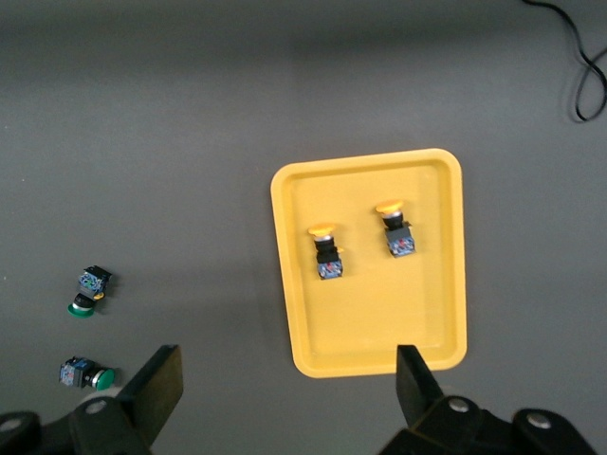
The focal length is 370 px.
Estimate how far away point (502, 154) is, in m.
0.52
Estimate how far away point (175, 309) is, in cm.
60.5
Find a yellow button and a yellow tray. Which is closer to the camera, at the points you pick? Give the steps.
Yellow button: pixel (393, 206), depth ≈ 51.2 cm
Yellow tray: pixel (348, 321), depth ≈ 58.6 cm
Depths: 51.2 < 58.6
Closer to the camera: yellow button
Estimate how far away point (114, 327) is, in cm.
62.0
